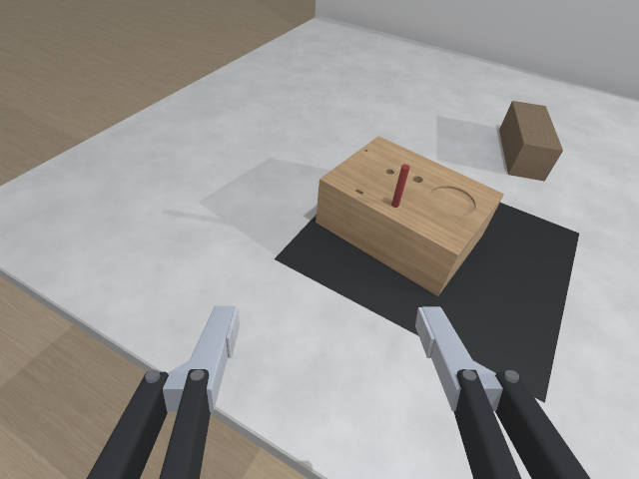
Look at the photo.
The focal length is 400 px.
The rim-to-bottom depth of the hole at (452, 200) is 0.003 m.
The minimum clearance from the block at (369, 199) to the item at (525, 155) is 0.157 m.
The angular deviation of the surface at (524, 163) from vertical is 0°.
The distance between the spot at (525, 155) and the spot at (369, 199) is 0.300 m.
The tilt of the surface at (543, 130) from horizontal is 0°.
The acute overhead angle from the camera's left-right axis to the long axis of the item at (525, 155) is 78°.
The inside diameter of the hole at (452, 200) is 0.052 m.
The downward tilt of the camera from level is 46°.
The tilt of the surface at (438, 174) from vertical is 90°.
